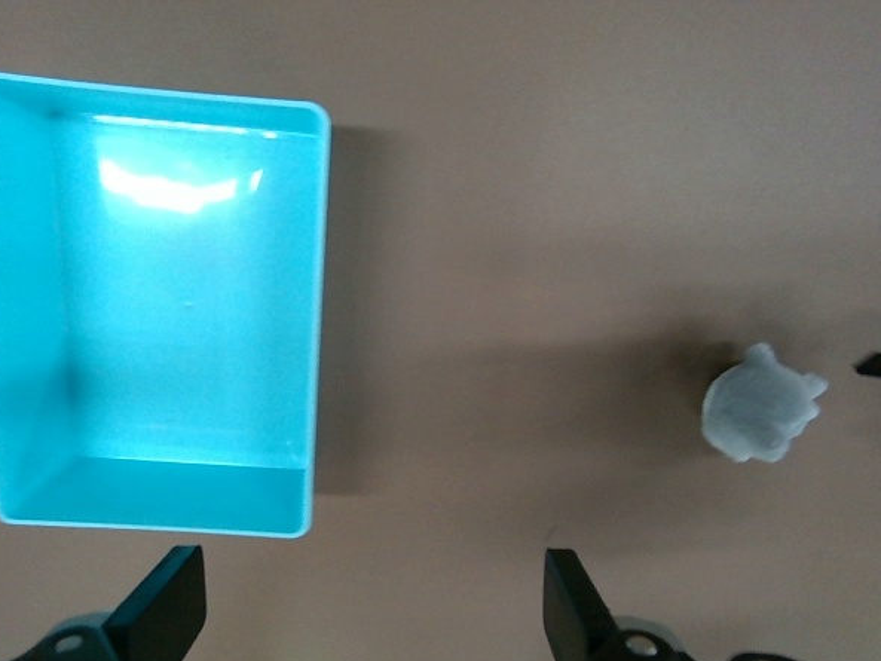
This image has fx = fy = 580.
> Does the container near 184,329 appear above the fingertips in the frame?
yes
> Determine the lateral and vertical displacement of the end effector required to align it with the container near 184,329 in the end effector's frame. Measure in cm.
18.9 centimetres to the left, then 6.2 centimetres up
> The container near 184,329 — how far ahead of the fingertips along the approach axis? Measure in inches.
13.7 inches
